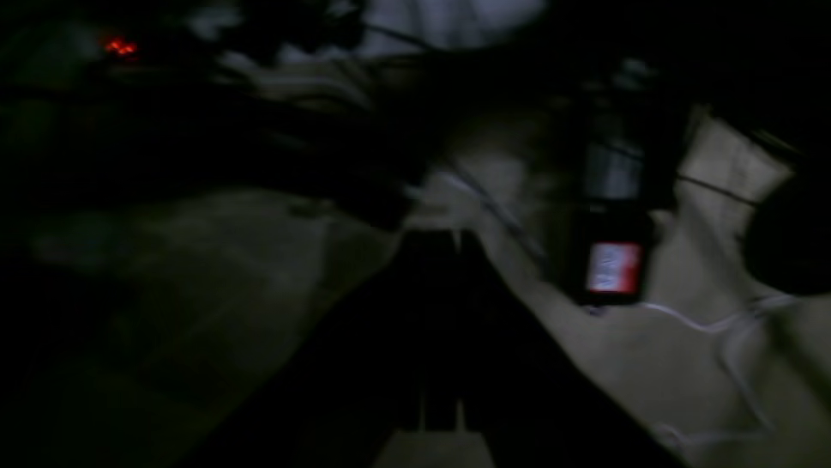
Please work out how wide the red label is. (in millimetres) approx. 64 millimeters
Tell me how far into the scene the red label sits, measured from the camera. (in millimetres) approx. 605 millimeters
